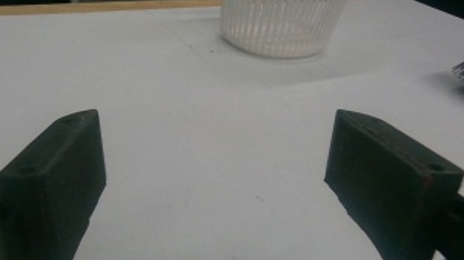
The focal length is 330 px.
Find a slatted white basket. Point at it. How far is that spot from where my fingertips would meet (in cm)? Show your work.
Where the fingertips would meet: pixel (214, 139), depth: about 10.8 cm
Slatted white basket: pixel (281, 3), depth: about 30.7 cm
Ahead = object depth - fingertip depth = 30.7 - 10.8 = 19.9 cm
Right of the fingertips: about 7.1 cm
Down from the fingertips: about -13.4 cm
Straight-line distance = sqrt(ahead^2 + right^2 + down^2) = sqrt(19.9^2 + 7.1^2 + (-13.4)^2) = 25.0 cm
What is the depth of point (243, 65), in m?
0.329
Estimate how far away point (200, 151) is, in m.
0.219
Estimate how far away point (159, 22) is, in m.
0.398
